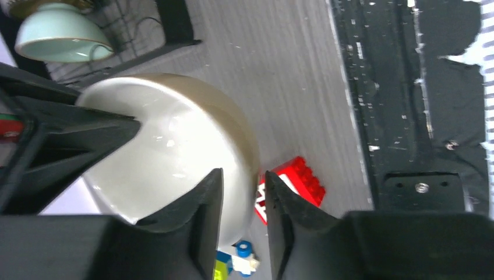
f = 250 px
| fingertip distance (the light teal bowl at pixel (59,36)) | 333mm. |
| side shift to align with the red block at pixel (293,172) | Right 61mm. |
